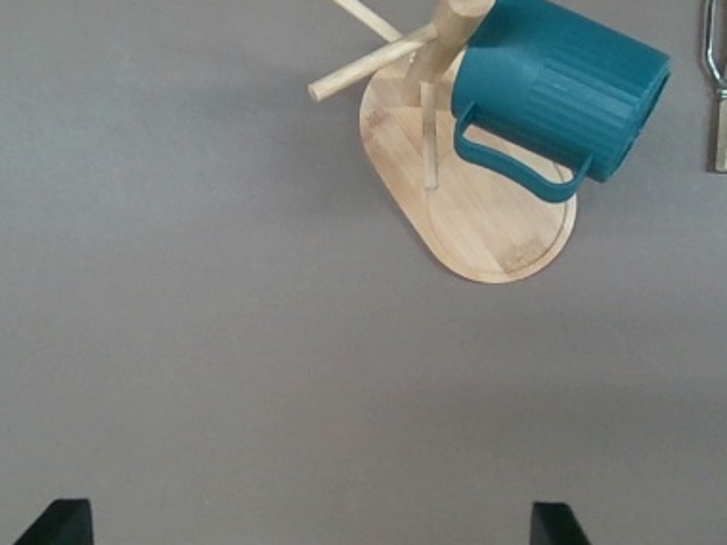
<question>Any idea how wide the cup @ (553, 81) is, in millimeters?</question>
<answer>100 mm wide.</answer>
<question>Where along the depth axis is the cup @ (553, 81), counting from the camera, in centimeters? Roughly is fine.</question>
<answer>Maybe 39 cm.</answer>
